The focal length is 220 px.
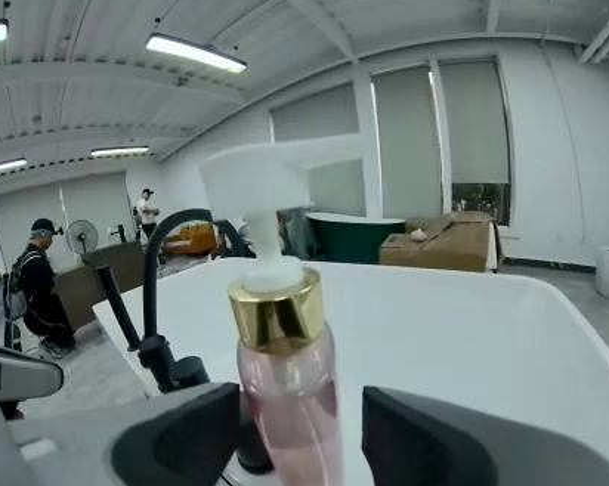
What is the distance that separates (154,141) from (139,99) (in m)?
2.06

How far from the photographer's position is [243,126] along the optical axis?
4.09m

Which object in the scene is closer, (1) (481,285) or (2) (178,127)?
(1) (481,285)

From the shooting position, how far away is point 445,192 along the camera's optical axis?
2.64 meters

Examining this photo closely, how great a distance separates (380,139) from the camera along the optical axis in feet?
9.87

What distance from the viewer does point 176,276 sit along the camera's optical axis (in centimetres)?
100.9

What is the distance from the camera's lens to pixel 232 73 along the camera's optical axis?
2930 millimetres

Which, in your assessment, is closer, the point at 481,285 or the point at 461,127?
the point at 481,285

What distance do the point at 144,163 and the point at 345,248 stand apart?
6.15 meters

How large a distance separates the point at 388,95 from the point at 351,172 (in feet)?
4.04

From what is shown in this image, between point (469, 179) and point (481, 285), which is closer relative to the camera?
point (481, 285)

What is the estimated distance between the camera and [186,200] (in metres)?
5.49

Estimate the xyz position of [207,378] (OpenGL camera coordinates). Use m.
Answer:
(-0.114, -0.157, -0.219)

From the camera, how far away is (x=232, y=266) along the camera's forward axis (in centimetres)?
112.2

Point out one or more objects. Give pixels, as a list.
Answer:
- bottle (287, 395)

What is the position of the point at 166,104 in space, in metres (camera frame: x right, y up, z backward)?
(-2.349, 2.484, -3.260)

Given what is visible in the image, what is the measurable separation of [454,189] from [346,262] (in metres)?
1.74

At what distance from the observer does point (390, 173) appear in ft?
9.93
